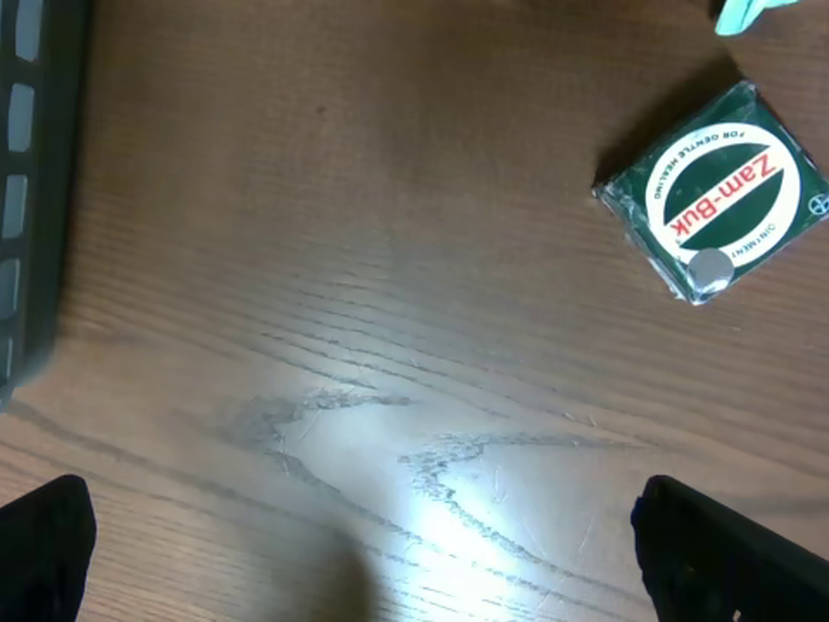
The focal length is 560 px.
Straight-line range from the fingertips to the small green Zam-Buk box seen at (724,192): 202 mm.
